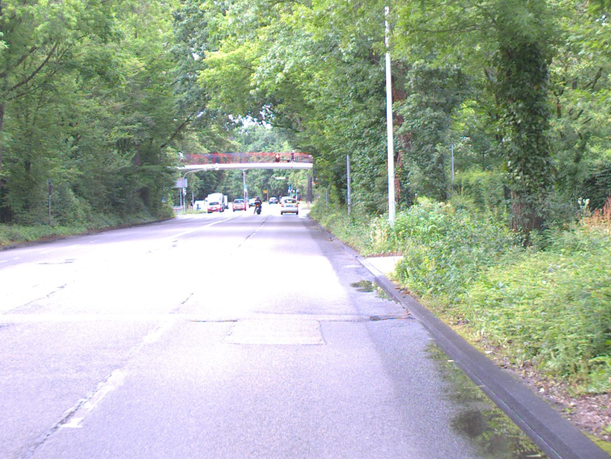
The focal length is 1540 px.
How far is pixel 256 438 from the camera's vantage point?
379 inches

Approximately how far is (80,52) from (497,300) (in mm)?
55445

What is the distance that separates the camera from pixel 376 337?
1620cm

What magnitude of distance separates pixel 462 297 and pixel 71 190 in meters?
60.9

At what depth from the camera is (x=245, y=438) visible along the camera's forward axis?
961 centimetres

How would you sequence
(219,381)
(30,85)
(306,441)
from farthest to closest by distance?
1. (30,85)
2. (219,381)
3. (306,441)

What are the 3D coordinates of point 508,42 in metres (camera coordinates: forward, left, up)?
(18.60, -2.44, 2.24)

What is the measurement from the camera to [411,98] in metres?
42.8

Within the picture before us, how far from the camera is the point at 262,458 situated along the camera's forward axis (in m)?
8.79

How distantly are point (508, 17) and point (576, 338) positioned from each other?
9371 millimetres

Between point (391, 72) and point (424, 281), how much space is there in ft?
67.7

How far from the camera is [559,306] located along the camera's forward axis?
12.7 meters

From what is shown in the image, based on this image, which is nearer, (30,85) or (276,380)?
(276,380)

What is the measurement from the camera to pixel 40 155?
2660 inches

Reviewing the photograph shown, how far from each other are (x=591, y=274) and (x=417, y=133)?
2987 cm

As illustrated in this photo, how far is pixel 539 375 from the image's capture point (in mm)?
11777

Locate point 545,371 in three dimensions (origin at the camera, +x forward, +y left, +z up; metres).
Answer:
(11.92, -1.85, -1.09)

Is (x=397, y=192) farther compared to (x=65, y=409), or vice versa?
(x=397, y=192)

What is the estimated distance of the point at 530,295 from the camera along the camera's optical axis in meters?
14.1

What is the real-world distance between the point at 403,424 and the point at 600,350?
1777mm

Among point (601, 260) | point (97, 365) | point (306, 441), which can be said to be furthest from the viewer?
point (601, 260)

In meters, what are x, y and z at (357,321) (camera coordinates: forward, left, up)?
(18.51, -0.62, -1.10)
